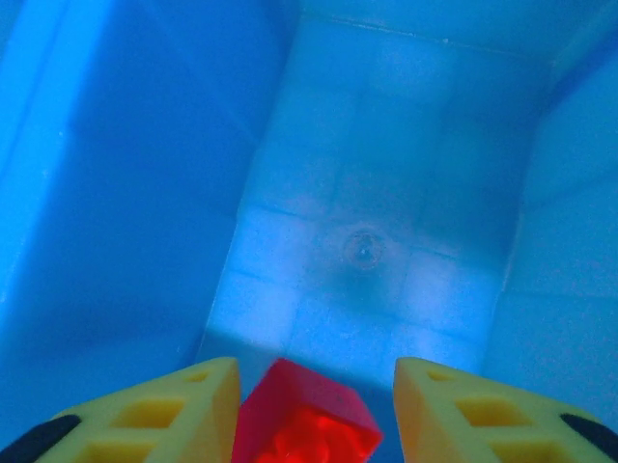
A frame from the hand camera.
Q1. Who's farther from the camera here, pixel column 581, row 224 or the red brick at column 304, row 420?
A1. Pixel column 581, row 224 is more distant.

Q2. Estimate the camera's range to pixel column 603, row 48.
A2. It's roughly 5.2in from the lens.

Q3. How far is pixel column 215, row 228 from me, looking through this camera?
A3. Close to 6.4in.

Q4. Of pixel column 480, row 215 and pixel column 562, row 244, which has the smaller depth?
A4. Pretty sure it's pixel column 562, row 244.

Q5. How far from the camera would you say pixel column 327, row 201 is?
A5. Roughly 7.1in from the viewpoint.

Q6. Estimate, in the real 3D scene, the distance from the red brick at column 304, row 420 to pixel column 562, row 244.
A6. About 4.0in apart.

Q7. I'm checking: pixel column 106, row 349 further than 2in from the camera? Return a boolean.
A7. True

